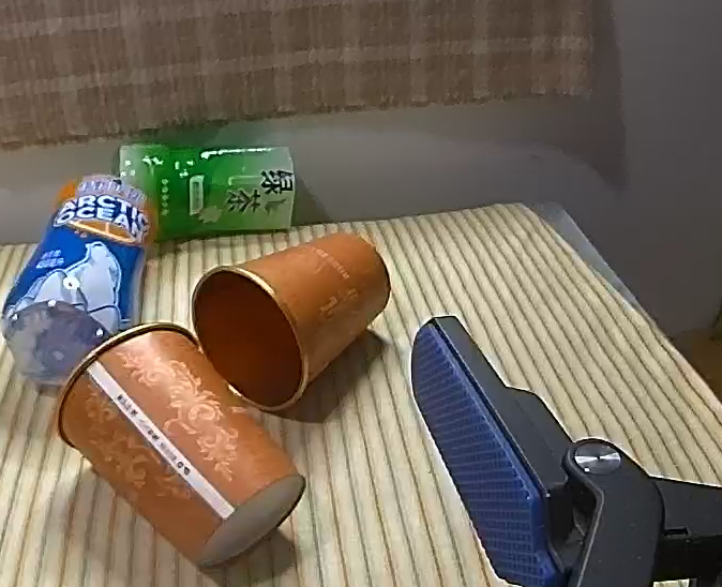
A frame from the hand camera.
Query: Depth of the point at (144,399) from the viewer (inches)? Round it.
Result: 9 in
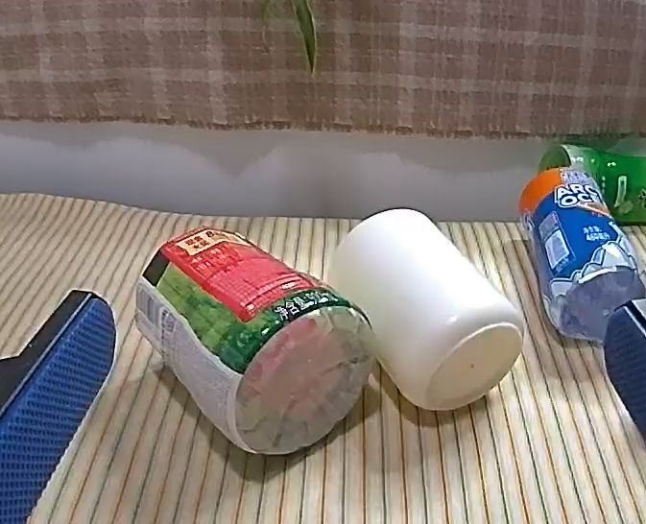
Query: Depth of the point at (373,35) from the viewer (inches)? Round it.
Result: 16 in
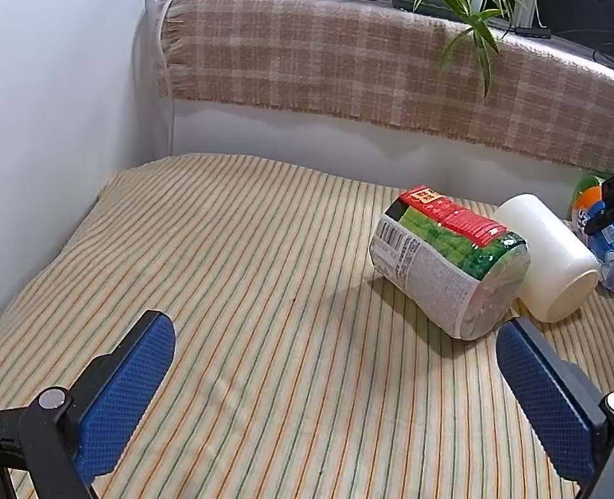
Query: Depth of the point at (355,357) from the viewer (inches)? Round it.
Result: 10 in
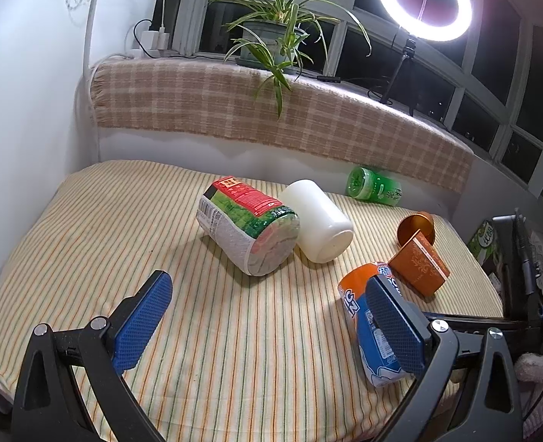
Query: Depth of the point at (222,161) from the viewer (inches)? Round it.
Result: 17 in
